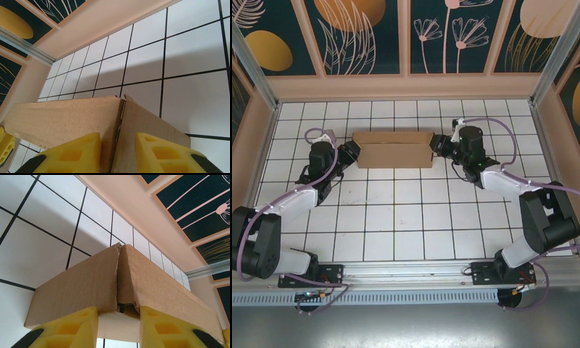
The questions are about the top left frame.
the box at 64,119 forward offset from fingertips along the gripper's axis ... 4 centimetres
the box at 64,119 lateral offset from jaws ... 5 centimetres to the left
